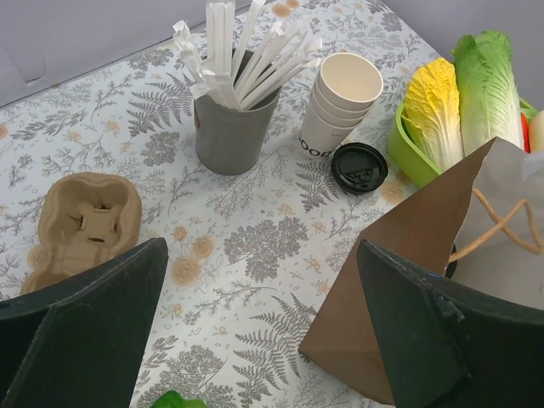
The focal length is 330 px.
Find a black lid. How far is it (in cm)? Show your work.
Position in the image: (359, 166)
Edge pixels: (332, 174), (385, 161)
Size in pixels = √((385 - 332)² + (174 - 161)²) = 55 px
Real size ≈ 9.5 cm
Depth = focal length · real size / size in pixels = 330 · 9.5 / 55 = 57.0 cm
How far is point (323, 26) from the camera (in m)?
0.710
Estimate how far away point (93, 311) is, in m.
0.087
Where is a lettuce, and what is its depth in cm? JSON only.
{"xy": [488, 93], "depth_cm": 50.7}
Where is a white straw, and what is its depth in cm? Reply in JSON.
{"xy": [248, 25], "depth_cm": 40.6}
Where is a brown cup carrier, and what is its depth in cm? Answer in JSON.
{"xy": [91, 212], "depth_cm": 43.2}
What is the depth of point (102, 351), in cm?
9.2
